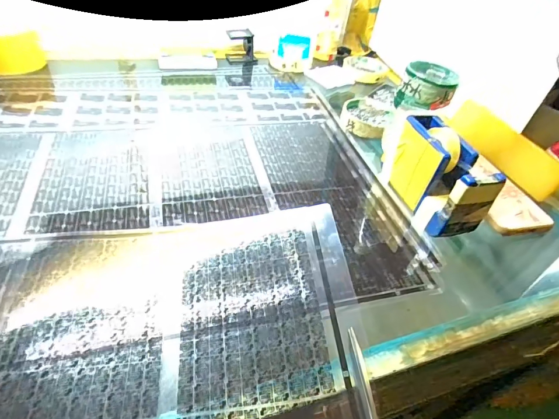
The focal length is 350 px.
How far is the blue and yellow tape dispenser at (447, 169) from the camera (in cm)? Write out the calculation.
Endpoints: (402, 125), (491, 206)
Actual size ≈ 12.9 cm
Size in the image = √((491 - 402)² + (206 - 125)²) = 120 px
Depth = focal length × actual size / size in the image = 350 × 12.9 / 120 = 37.6 cm
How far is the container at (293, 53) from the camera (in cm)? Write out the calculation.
Endpoints: (269, 58), (312, 58)
Actual size ≈ 8.0 cm
Size in the image = 312 - 269 = 43 px
Depth = focal length × actual size / size in the image = 350 × 8.0 / 43 = 65.1 cm
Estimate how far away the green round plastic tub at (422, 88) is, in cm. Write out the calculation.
Endpoints: (397, 88), (457, 87)
Actual size ≈ 7.4 cm
Size in the image = √((457 - 397)² + (88 - 87)²) = 60 px
Depth = focal length × actual size / size in the image = 350 × 7.4 / 60 = 43.2 cm
